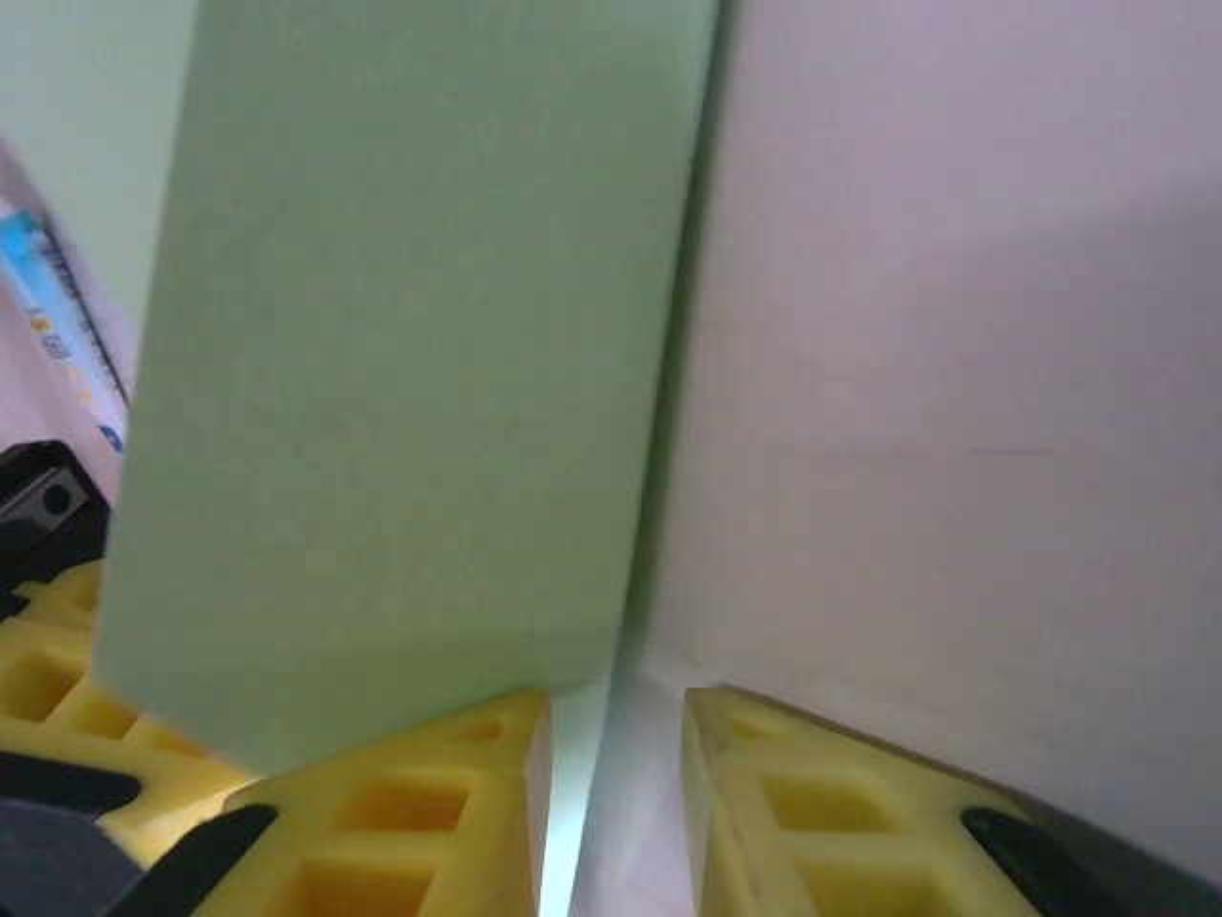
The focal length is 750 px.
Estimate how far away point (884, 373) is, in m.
0.060
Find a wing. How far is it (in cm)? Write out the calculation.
Location: (401, 383)
Opposite edges: (146, 333), (652, 412)
Size in pixels = √((652 - 146)² + (412 - 333)²) = 512 px
True size ≈ 4.9 cm
Distance = focal length × true size / size in pixels = 750 × 4.9 / 512 = 7.2 cm
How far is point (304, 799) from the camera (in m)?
0.065
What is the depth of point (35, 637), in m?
0.110
